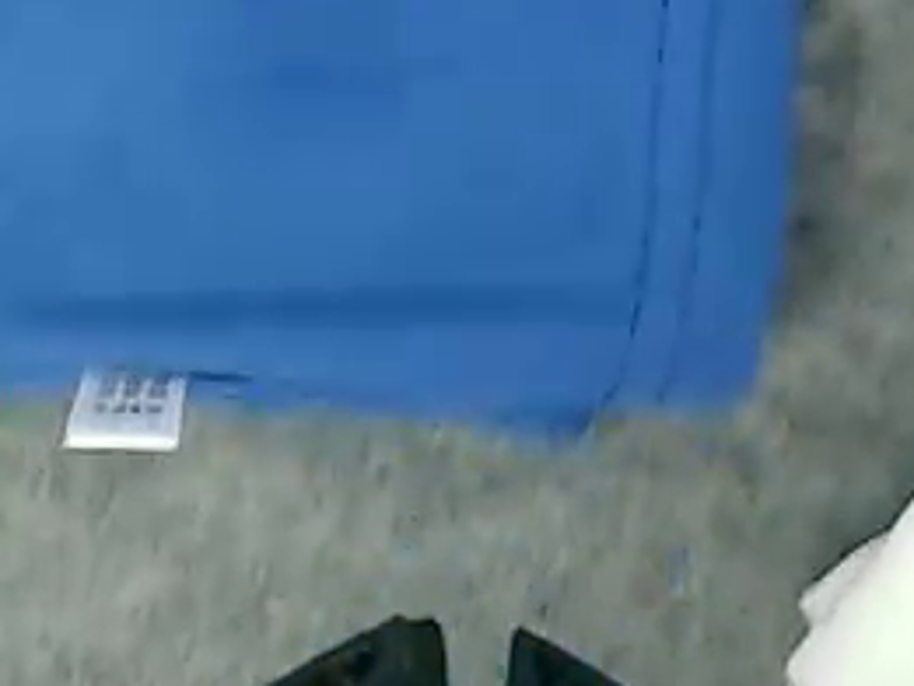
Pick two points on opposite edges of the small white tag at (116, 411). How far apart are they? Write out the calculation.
Physical size: about 1.5 cm
Opposite edges: (71, 411), (183, 411)
Size in the image = 183 - 71 = 112 px
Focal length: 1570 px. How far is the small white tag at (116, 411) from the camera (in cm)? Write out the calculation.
Distance = focal length * physical size / size in the image = 1570 * 1.5 / 112 = 21.0 cm
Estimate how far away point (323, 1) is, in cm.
20.7
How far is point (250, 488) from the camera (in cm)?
23.5
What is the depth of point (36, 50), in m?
0.208
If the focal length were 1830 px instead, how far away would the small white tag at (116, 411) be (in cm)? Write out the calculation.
Distance = focal length * physical size / size in the image = 1830 * 1.5 / 112 = 24.5 cm
